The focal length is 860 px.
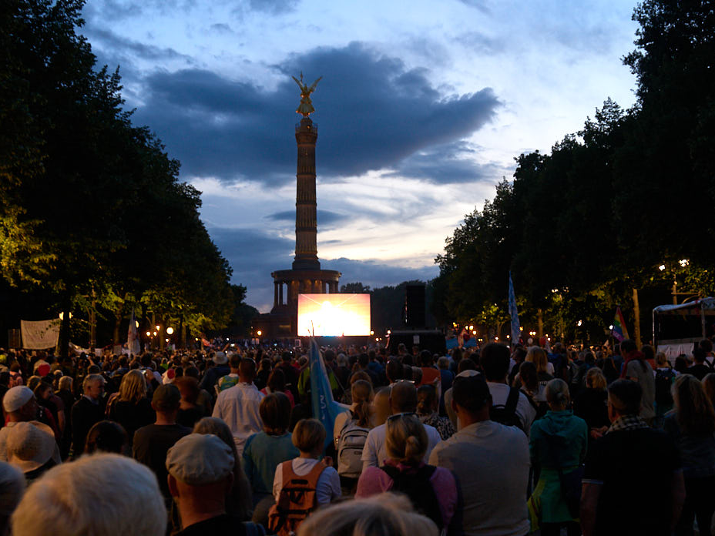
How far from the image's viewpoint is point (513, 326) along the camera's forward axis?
2316 cm

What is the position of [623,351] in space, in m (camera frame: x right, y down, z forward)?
(3.50, 1.10, 11.28)

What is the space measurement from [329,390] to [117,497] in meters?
5.79

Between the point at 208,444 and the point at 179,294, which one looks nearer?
the point at 208,444

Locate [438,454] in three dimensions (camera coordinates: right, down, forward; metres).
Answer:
(0.46, 1.08, 4.96)

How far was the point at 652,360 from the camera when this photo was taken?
1268 cm

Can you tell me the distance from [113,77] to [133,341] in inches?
384

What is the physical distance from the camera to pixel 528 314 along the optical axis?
59.7m

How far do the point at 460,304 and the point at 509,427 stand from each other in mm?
73651

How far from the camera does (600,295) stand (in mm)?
41855

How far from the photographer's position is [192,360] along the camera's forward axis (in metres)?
23.2

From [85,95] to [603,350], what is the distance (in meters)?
19.7

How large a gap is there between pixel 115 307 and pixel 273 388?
1416 inches

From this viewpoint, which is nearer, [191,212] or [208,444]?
[208,444]

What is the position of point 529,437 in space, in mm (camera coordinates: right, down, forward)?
(1350, 1331, 6738)

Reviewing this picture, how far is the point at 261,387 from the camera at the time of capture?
45.9ft

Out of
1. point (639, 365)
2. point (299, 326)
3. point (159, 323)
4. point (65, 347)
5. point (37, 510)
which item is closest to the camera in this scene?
point (37, 510)

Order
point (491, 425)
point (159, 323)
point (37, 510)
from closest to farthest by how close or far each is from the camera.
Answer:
1. point (37, 510)
2. point (491, 425)
3. point (159, 323)

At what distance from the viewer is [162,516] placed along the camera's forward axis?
222cm

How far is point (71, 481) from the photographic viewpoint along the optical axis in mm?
2111

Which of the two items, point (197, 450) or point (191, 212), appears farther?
point (191, 212)

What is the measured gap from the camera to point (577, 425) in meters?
6.43

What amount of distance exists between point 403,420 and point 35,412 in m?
4.17
